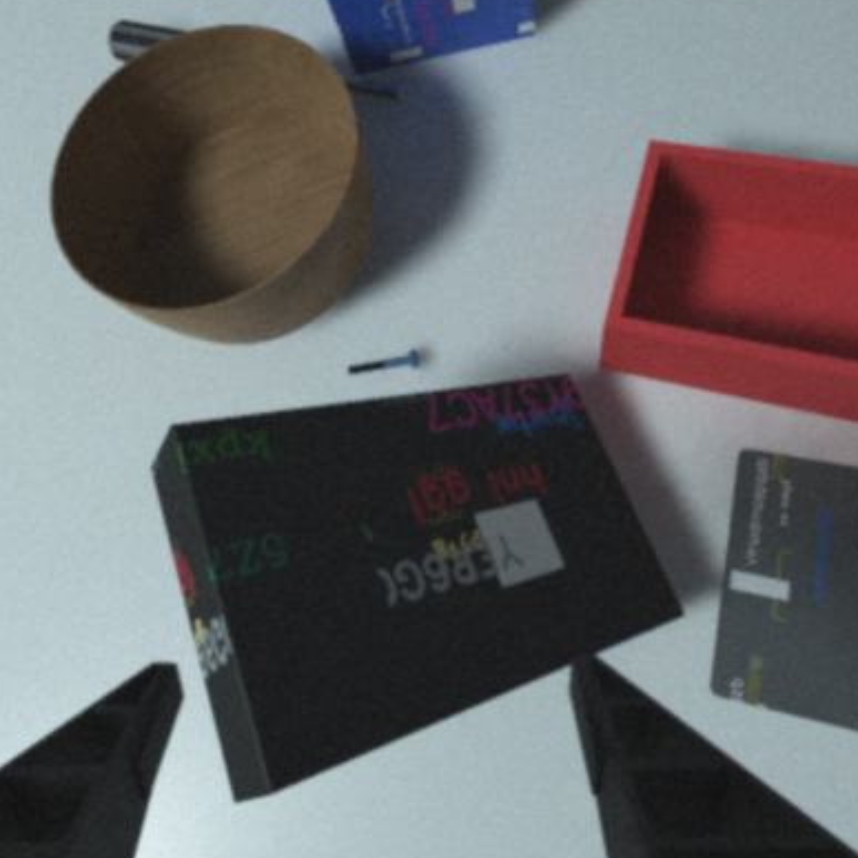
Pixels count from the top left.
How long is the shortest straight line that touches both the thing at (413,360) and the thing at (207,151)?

27 millimetres

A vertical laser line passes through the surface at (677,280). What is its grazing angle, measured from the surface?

90°

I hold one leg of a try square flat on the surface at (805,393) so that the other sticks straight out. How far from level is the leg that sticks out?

0°

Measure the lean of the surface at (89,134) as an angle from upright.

3°

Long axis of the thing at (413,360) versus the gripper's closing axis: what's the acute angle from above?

6°

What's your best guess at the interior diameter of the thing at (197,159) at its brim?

124 millimetres

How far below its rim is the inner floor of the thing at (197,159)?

51 millimetres

